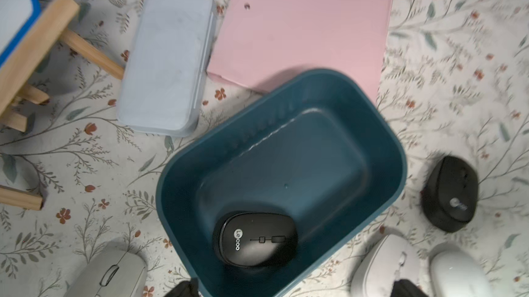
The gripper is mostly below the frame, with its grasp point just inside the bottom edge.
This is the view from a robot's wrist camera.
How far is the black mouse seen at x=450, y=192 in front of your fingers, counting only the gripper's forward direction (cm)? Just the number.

15.3

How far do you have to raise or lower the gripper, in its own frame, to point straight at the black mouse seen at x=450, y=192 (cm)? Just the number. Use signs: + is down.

4.4

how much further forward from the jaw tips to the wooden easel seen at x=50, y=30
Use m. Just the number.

0.173

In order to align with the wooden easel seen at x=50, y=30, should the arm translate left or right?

left

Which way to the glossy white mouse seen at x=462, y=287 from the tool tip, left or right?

right

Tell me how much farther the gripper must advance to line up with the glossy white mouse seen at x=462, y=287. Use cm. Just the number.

9.1

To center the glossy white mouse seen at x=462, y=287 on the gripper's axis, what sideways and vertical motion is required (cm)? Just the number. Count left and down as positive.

(-19.4, 12.5)

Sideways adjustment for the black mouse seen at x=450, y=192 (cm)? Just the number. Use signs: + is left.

-19.4

